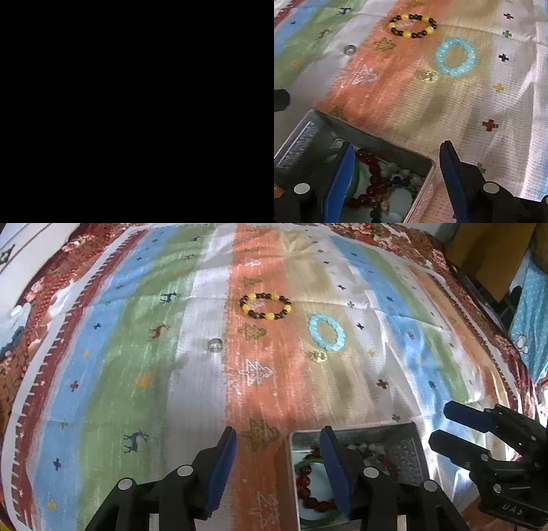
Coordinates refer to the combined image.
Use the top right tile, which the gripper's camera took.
Compute the depth of the metal tin located at <303, 143> in camera coordinates.
=> Approx. 20.6 cm
How far into the scene is point <323, 133>, counting from the camera?
=> Approx. 22.8 cm
At what distance from the camera does point <520, 57> appear?
=> Approx. 29.2 cm
What's the z-distance of point <334, 193> from the camera?
=> Approx. 8.0 cm
How far away does point <295, 48> sit from the point where this was shot?
=> Approx. 37.1 cm
Does point <437, 209> or point <503, 24> sit farther from the camera?
=> Point <503, 24>
Let me know the depth of point <421, 115>.
=> Approx. 26.7 cm
From the metal tin located at <303, 143>, how far is point <295, 48>?
=> Approx. 25.9 cm
